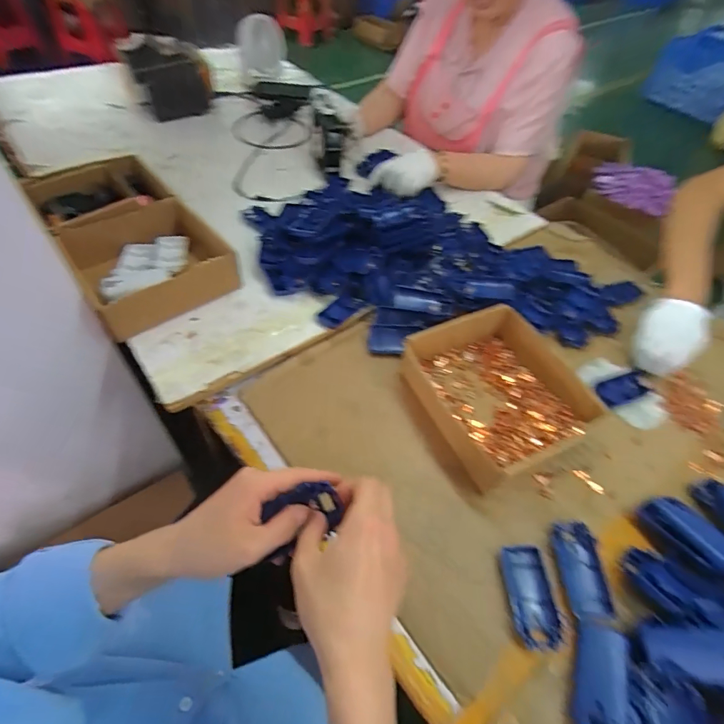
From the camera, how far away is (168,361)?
58.0 cm

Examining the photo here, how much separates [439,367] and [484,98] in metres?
0.73

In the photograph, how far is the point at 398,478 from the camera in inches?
19.97

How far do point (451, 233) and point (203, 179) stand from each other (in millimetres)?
510

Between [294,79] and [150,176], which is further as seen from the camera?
[294,79]

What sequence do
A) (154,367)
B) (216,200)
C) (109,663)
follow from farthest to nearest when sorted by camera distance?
(216,200) > (154,367) > (109,663)

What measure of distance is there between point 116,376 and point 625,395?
0.77m

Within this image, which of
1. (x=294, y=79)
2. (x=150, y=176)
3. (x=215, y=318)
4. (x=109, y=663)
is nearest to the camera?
(x=109, y=663)

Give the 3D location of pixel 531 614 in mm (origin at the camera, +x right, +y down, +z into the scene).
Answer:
(174, 260, 433)

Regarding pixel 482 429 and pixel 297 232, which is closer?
pixel 482 429

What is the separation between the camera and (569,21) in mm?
818

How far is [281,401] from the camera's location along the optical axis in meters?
0.58

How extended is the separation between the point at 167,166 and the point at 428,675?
93.5 cm

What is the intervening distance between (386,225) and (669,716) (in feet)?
2.18

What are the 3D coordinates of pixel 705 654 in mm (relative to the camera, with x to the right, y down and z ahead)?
(313, 266, 384)

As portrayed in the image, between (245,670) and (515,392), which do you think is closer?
(245,670)

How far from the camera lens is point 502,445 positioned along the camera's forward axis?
528 mm

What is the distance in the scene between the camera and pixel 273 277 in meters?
0.69

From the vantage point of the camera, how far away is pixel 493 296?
2.197ft

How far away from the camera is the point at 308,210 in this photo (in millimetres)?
788

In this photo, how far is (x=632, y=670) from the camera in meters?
0.39

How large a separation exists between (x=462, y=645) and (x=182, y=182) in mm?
884

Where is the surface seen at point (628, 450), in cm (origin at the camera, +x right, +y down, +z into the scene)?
(35.8, 11.9, 56.6)
